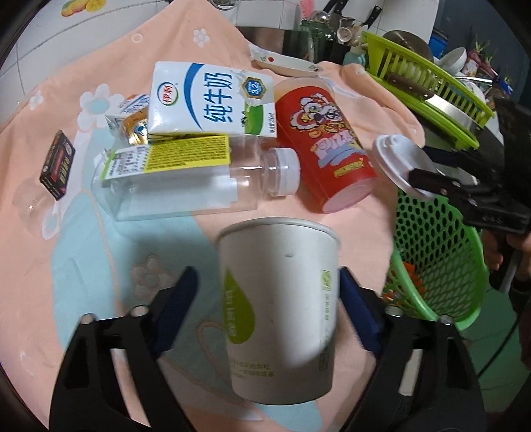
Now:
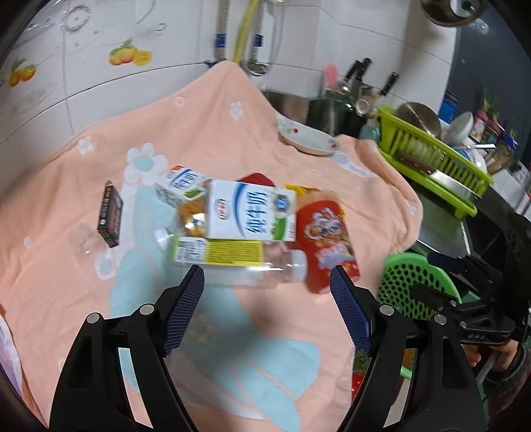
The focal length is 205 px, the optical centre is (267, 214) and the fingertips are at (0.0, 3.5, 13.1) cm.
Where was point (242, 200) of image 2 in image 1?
[198, 82]
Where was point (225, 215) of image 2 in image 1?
[172, 100]
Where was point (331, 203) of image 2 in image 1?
[322, 90]
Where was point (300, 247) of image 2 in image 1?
[287, 144]
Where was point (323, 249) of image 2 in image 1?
[321, 139]
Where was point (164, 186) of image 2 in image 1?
[115, 114]
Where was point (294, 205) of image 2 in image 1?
[272, 92]
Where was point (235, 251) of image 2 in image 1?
[189, 150]
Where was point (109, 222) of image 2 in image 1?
[53, 168]
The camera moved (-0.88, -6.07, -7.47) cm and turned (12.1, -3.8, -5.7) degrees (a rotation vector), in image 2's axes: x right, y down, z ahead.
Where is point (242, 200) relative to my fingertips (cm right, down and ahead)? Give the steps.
In image 1: (198, 82)
Lens distortion: too large to triangulate
Depth by eye ~ 22.3 cm
Right of the camera = (x - centre x) * depth / focal length = (242 - 267) * 22.3 / 205 = -2.7 cm
Down from the camera = (y - centre y) * depth / focal length = (200 - 214) * 22.3 / 205 = -1.5 cm
From the fingertips = (right, down, depth) - fingertips = (-2.7, -1.5, 22.3) - (0.0, 3.5, 13.1) = (-2.7, -5.0, 9.2) cm
Between the fingers? no
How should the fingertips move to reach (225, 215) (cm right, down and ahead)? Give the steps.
In image 1: (172, 100)
Lens distortion: too large to triangulate
Depth by eye ~ 21.2 cm
Right of the camera = (x - centre x) * depth / focal length = (225 - 267) * 21.2 / 205 = -4.3 cm
Down from the camera = (y - centre y) * depth / focal length = (215 - 214) * 21.2 / 205 = 0.1 cm
From the fingertips = (right, down, depth) - fingertips = (-4.3, 0.1, 21.2) - (0.0, 3.5, 13.1) = (-4.3, -3.4, 8.1) cm
Between the fingers? no
